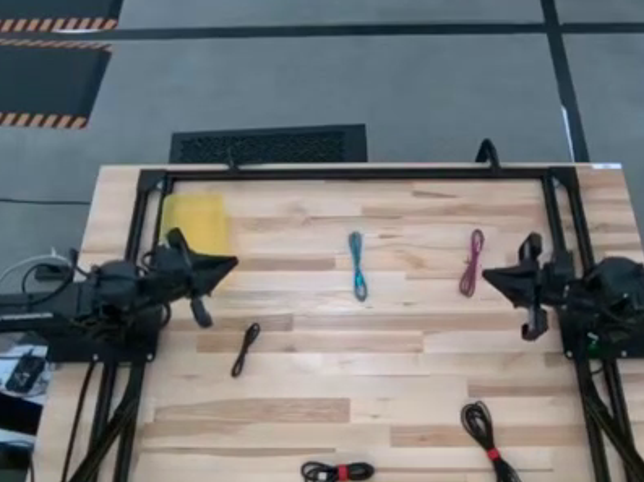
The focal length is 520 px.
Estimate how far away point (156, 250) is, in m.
0.844
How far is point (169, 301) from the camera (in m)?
0.879
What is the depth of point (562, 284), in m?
0.772
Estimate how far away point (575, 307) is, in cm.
83.2
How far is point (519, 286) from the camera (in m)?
0.820
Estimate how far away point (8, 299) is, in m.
0.843
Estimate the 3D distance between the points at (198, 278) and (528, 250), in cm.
56.3
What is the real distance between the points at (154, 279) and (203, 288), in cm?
8.2
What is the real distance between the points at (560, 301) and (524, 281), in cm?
6.8
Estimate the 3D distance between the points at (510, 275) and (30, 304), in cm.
78.9
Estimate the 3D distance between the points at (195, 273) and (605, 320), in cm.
72.3
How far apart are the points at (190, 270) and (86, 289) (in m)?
0.168
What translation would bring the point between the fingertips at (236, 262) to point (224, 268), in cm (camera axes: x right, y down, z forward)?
-1.6, 1.1, -1.8
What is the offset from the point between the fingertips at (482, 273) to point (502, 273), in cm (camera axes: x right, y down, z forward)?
3.2, 0.0, 0.2
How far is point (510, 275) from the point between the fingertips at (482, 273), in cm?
4.8
